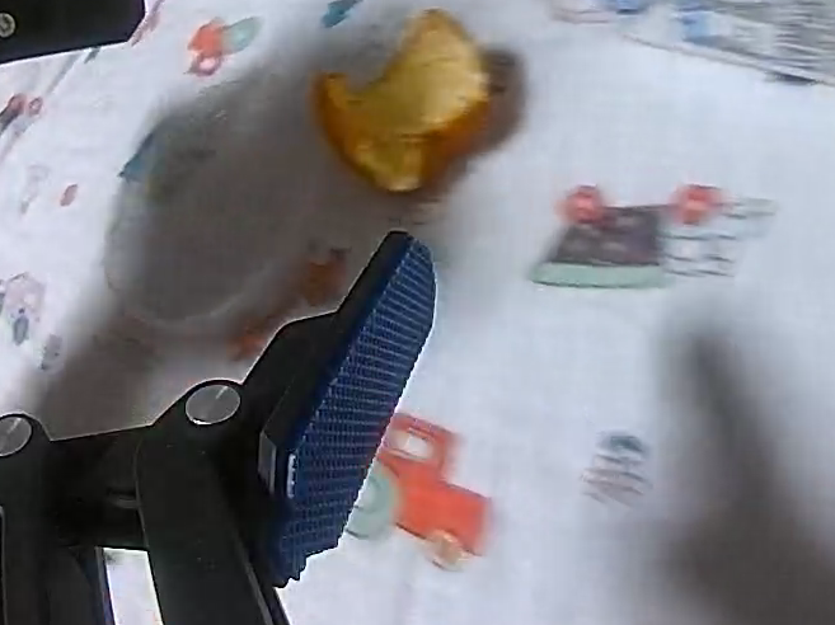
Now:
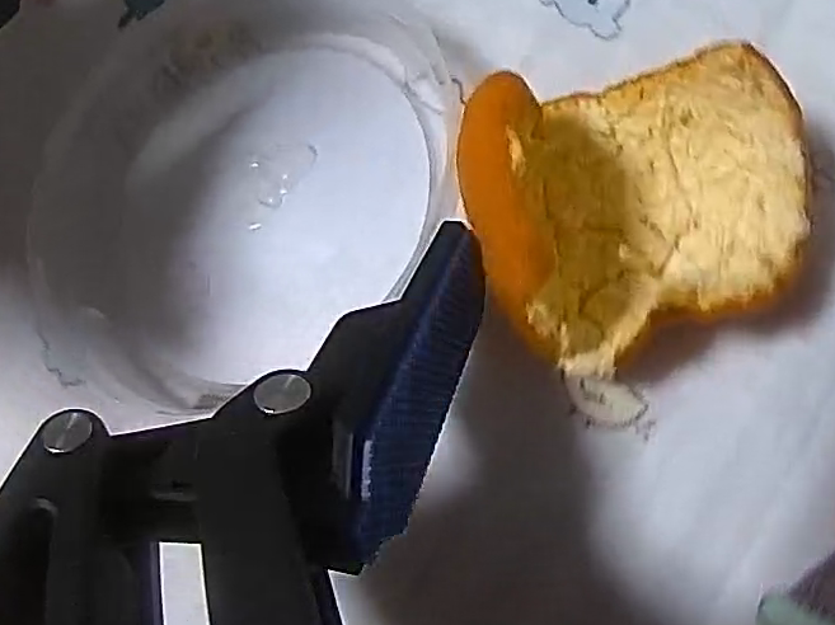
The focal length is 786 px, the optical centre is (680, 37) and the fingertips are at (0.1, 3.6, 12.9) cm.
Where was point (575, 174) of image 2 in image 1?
[373, 102]
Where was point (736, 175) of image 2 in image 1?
[448, 75]
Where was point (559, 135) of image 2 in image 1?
[370, 98]
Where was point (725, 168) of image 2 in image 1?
[443, 75]
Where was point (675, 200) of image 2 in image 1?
[425, 99]
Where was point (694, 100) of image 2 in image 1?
[424, 55]
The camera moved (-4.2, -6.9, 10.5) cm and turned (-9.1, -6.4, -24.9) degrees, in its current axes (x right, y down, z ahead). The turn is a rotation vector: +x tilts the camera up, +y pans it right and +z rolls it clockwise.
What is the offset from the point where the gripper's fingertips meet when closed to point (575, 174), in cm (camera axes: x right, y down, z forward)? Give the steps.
Same point in image 1: (373, 102)
Lens distortion: large, but it has little effect on this depth
Without the rotation = (373, 102) rotated by (9.1, 6.4, 24.9) degrees = (493, -133)
Shift in y = -133 - 174 = -307 px
Pixels from centre = -133 - 37 = -170 px
Depth = (focal length * move down - pixels from centre * move ahead) / shift = (786 * (-6.9) - (-170) * 10.5) / (-307) = (-5423.4 - (-1785)) / (-307) = -3638.4 / (-307) = 11.9 cm
Right of the camera = (x - centre x) * depth / focal length = (575 - 680) * 11.9 / 786 = -1.6 cm
Down from the camera = (y - centre y) * depth / focal length = (174 - 37) * 11.9 / 786 = 2.1 cm
From the fingertips = (right, down, depth) - fingertips = (-1.6, 2.1, 11.9) - (0.1, 3.6, 12.9) = (-1.7, -1.5, -1.0) cm
Between the fingers? maybe
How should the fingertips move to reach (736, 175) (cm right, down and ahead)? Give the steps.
Same point in image 1: (448, 75)
Lens distortion: small
Without the rotation = (448, 75) rotated by (9.1, 6.4, 24.9) degrees = (568, -128)
Shift in y = -128 - 175 = -303 px
Pixels from centre = -128 - 37 = -165 px
Depth = (focal length * move down - pixels from centre * move ahead) / shift = (786 * (-6.9) - (-165) * 10.5) / (-303) = (-5423.4 - (-1732.5)) / (-303) = -3690.9 / (-303) = 12.2 cm
Right of the camera = (x - centre x) * depth / focal length = (736 - 680) * 12.2 / 786 = 0.9 cm
Down from the camera = (y - centre y) * depth / focal length = (175 - 37) * 12.2 / 786 = 2.1 cm
From the fingertips = (right, down, depth) - fingertips = (0.9, 2.1, 12.2) - (0.1, 3.6, 12.9) = (0.8, -1.5, -0.7) cm
Between the fingers? maybe
